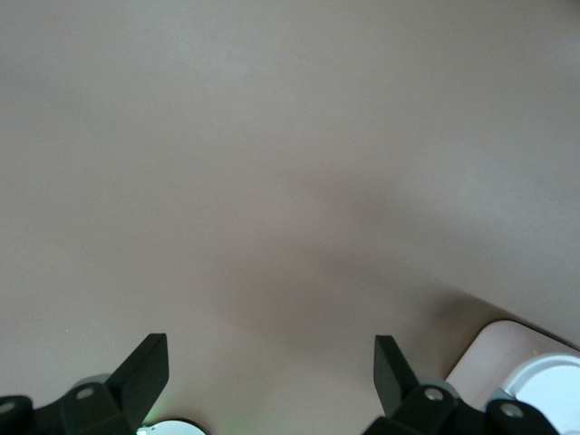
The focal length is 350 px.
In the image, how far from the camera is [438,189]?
0.557 m

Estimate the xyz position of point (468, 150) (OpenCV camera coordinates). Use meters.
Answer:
(0.271, -0.109, 0.540)

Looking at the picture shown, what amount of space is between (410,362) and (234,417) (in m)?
0.357

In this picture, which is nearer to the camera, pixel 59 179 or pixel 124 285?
pixel 59 179

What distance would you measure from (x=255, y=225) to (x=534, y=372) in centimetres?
44.5

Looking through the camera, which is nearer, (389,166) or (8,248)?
(389,166)

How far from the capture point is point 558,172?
1.786ft

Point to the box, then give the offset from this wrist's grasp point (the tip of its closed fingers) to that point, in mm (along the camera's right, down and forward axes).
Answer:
[511, 350], offset (337, 130, 355)

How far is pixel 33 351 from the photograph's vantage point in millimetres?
657

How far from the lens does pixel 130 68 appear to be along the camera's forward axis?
0.522 m

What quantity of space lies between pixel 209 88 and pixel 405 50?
0.962ft

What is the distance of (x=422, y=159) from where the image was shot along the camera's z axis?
0.546 m

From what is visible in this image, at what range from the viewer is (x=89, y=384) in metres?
0.111

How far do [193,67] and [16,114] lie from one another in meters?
0.291

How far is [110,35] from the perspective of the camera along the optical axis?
1.679ft

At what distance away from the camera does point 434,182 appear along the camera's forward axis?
21.82 inches

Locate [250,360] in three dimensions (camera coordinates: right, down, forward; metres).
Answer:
(-0.078, 0.257, 0.649)
